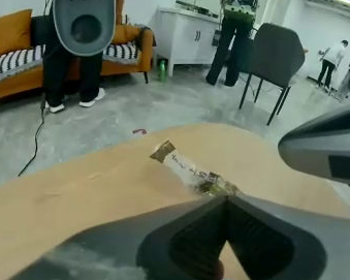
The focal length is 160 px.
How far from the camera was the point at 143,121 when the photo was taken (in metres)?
1.114

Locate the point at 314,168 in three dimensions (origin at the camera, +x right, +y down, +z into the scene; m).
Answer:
(0.101, 0.026, 0.086)

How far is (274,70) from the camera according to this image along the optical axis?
2.964 ft

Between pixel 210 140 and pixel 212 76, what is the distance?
1.655 meters

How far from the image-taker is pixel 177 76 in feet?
6.046

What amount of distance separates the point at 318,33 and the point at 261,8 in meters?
2.165

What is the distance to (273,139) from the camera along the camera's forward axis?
1.062m

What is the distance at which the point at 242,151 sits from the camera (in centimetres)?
31.5

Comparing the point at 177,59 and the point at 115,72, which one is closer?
the point at 115,72

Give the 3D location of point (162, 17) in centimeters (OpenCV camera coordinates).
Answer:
(-23.5, -142.9, 158.5)

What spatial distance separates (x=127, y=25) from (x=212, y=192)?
5.043ft

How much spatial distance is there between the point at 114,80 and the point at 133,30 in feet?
1.809

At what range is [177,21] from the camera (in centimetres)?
141.4

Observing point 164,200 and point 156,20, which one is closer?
point 164,200

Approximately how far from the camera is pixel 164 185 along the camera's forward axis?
0.816 ft

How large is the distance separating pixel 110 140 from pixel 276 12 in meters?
4.550

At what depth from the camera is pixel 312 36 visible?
2.757 meters

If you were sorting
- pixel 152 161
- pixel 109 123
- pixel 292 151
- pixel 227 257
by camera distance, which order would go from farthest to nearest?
pixel 109 123 > pixel 152 161 > pixel 227 257 > pixel 292 151

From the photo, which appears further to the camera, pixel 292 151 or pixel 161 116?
pixel 161 116

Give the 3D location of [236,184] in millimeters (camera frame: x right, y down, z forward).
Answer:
(103, 79, 252)

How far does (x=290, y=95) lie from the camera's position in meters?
1.947

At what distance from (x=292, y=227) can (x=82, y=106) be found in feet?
4.576

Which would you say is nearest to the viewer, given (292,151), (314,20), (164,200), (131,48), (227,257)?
(292,151)
